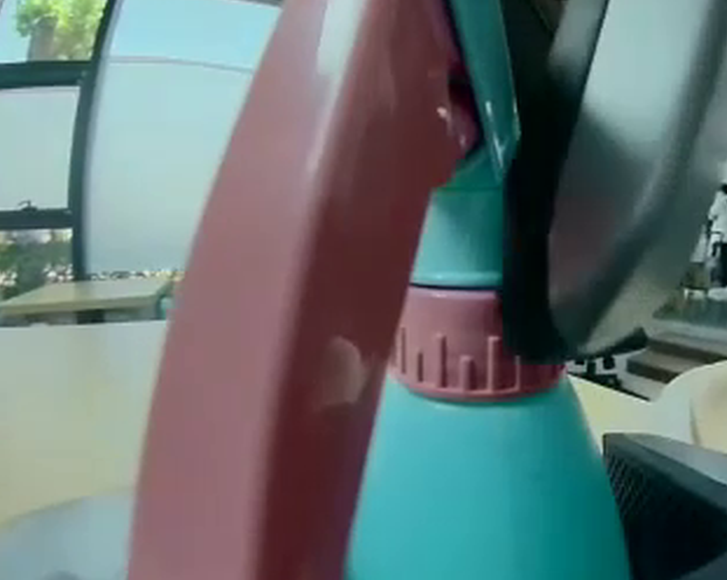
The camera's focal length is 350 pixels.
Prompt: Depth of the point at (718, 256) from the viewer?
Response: 283.0 cm

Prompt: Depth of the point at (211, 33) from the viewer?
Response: 202.6 cm

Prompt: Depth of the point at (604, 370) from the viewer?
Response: 171.4 cm

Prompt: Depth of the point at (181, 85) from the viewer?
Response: 203.4 cm

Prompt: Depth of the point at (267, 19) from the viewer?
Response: 211.2 cm

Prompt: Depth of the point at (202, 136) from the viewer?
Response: 213.7 cm

